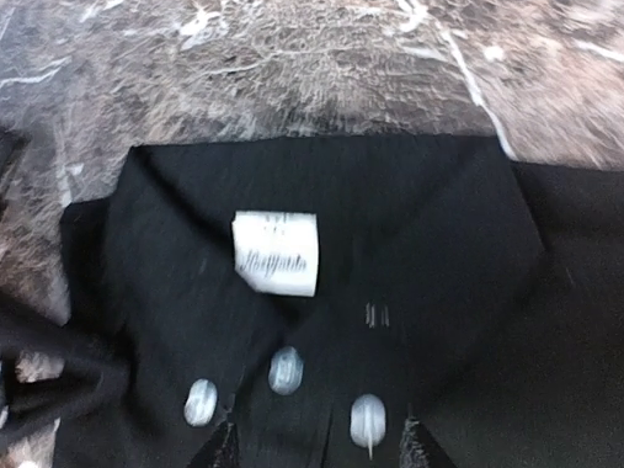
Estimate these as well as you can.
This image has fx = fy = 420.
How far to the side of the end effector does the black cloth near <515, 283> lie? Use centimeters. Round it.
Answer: It's 7 cm right.
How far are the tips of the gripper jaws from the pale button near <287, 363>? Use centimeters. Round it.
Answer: Roughly 6 cm.
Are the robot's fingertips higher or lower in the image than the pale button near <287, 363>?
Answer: The robot's fingertips are lower in the image.
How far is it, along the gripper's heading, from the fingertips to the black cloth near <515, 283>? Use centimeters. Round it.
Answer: Roughly 6 cm ahead of the tips.
